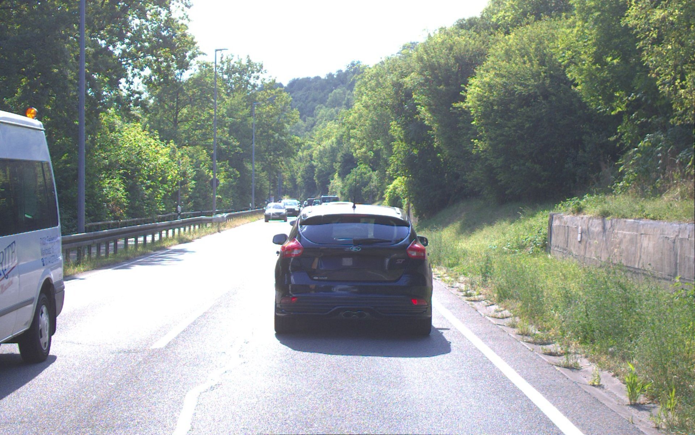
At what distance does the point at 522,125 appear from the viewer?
38.4 meters

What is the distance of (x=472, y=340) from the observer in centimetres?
1348

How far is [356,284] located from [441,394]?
11.8 ft

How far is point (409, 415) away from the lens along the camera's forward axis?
8.65 metres

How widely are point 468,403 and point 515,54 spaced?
3228cm

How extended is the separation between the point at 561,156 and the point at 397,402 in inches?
1182

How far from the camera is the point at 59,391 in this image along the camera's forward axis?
9.77 m

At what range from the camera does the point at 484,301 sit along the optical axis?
1950 cm

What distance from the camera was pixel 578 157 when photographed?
38855 mm

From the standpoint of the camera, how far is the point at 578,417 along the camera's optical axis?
8734 millimetres

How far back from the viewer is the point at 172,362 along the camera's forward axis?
1152 cm

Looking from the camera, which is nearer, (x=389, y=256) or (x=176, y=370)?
(x=176, y=370)

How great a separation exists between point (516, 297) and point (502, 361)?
6.92 m

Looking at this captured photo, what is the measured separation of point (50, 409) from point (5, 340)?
1191 millimetres

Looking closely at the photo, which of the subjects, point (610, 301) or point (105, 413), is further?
point (610, 301)

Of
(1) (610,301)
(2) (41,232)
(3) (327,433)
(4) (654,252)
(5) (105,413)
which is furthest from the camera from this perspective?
(4) (654,252)

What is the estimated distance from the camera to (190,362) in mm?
11444

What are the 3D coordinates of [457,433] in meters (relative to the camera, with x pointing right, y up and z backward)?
(0.73, -1.41, -8.04)

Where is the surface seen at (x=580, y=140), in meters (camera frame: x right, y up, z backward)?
(6.83, 2.09, -36.07)

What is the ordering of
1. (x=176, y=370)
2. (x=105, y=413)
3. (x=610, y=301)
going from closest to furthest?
(x=105, y=413)
(x=176, y=370)
(x=610, y=301)

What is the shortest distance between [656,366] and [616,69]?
67.4 ft

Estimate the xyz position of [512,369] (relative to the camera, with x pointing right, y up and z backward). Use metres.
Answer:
(1.50, -1.39, -11.15)
